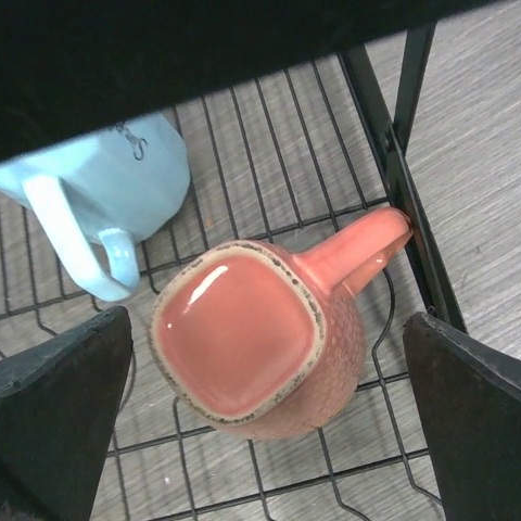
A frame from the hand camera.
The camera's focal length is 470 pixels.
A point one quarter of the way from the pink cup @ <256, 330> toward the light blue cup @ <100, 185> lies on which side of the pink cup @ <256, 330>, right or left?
Left
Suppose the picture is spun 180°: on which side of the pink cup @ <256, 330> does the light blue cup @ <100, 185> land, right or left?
Right
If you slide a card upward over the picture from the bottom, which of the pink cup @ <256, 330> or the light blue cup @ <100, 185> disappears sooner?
The pink cup
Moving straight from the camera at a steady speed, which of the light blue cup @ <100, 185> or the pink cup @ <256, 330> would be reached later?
The light blue cup
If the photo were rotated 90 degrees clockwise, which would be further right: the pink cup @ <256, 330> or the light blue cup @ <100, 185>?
The light blue cup
